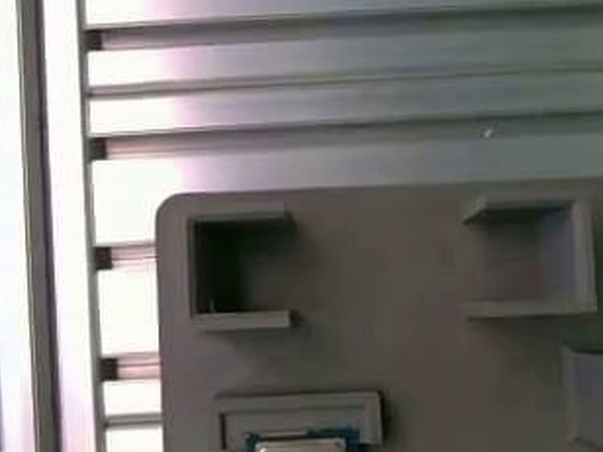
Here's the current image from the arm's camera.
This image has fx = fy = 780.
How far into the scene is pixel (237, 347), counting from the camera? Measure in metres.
Depth: 0.270 m.

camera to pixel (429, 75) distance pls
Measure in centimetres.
I'd say 28.6 cm.

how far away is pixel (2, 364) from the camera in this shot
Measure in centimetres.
27.8 cm, roughly.

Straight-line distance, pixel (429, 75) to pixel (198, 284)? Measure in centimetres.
I'd say 11.7 cm.

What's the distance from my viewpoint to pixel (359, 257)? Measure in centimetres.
Around 27.2 cm.

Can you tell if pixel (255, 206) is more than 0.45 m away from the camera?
No.

